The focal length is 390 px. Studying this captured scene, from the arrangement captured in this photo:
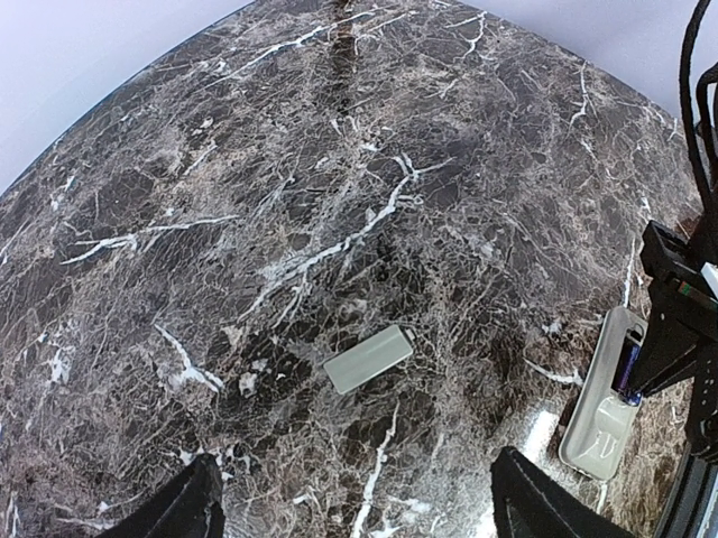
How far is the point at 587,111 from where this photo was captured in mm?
383

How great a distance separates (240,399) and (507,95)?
40.6cm

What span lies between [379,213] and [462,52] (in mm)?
287

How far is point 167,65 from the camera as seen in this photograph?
401mm

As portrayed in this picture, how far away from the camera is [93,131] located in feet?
1.142

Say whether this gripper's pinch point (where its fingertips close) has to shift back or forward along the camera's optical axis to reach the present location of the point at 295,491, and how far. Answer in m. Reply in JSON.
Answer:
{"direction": "forward", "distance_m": 0.117}

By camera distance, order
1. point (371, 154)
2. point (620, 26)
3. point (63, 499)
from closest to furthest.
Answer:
point (63, 499) → point (371, 154) → point (620, 26)

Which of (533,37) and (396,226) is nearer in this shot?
(396,226)

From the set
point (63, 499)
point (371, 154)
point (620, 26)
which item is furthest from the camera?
point (620, 26)

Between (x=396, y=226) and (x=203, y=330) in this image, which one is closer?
(x=203, y=330)

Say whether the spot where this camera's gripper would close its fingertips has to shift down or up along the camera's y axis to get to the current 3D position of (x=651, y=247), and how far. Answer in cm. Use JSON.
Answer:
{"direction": "up", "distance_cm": 6.8}

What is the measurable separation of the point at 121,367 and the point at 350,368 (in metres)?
0.166

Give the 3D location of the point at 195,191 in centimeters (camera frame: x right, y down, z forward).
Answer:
(-13.3, -6.9, 30.9)

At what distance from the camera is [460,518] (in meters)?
0.202

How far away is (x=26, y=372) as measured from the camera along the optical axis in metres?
0.230

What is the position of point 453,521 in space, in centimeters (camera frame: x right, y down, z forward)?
(6.6, 15.8, 20.1)

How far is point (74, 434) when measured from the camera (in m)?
0.214

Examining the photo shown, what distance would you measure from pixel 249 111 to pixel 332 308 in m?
0.225

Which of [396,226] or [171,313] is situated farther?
[396,226]

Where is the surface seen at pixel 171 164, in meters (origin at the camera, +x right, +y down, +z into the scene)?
(-0.166, -0.099, 0.324)

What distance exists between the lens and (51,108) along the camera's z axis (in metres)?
0.340

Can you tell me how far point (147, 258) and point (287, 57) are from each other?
284 mm

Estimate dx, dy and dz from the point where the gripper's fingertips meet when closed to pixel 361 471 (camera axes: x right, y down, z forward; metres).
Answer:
(0.005, 0.070, 0.124)

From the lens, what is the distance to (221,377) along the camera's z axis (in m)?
0.241

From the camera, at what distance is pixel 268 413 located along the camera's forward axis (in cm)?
23.2

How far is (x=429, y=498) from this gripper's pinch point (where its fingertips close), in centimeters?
15.3

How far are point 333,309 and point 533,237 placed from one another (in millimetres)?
176
